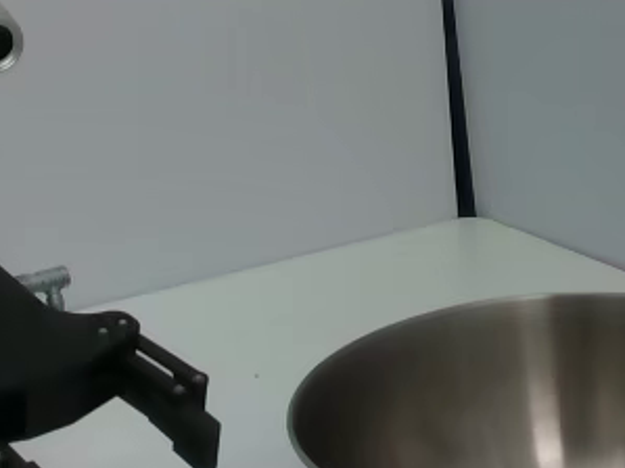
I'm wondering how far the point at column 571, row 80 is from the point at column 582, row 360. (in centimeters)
Around 34.0 centimetres.

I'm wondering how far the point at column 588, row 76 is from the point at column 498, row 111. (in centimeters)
Around 12.6 centimetres.

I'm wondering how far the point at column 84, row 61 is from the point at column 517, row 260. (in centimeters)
Around 34.4 centimetres.

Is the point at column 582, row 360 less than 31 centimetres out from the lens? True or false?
false

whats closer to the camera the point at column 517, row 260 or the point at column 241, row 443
That would be the point at column 241, row 443.

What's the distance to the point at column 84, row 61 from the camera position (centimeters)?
Somewhere near 89.0 centimetres.

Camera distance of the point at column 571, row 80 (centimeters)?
The depth is 88.3 centimetres.

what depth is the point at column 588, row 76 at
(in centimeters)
Somewhere near 86.3 centimetres.

